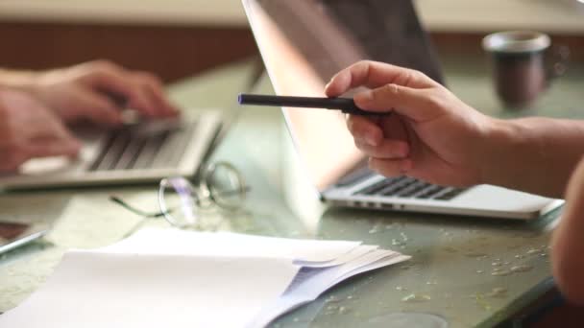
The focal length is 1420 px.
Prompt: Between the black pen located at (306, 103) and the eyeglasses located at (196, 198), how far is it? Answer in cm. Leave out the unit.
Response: 21.1

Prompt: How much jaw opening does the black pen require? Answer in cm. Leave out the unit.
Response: 0.8

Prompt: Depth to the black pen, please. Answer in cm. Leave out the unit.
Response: 117.4

